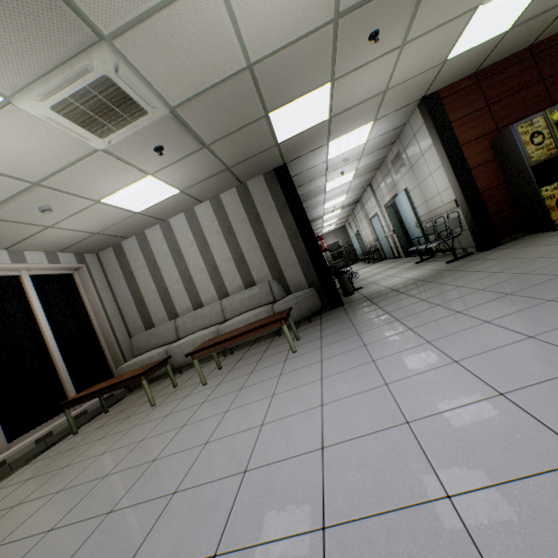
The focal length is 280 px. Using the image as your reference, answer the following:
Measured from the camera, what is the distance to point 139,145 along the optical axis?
3586mm

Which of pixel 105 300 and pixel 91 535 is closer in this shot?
pixel 91 535

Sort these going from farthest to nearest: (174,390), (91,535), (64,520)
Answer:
(174,390) > (64,520) > (91,535)

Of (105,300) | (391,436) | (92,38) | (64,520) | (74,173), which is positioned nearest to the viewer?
(391,436)

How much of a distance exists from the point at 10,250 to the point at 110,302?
84.0 inches

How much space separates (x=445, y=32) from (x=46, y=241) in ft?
23.6

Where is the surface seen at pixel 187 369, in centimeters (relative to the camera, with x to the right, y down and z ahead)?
(-198, 194, 600)

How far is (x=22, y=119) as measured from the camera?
2590mm

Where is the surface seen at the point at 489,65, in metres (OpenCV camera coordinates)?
(4.04, -4.09, 5.36)

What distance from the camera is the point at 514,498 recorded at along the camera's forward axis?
951 millimetres

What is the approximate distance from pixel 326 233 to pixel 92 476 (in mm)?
22537

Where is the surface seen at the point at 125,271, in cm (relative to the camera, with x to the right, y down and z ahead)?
(-370, -18, 670)

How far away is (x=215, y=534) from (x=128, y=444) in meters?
2.17

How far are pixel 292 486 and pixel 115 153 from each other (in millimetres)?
4034

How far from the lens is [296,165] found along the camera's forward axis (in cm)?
635

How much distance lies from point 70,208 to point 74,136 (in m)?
1.81

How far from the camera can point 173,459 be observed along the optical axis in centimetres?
221

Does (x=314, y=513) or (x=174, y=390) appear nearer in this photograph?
(x=314, y=513)

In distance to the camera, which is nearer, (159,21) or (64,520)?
(64,520)

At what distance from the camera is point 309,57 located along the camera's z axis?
3275 millimetres

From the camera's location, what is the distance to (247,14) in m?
2.48

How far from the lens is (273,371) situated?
340 cm

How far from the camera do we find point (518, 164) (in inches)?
192
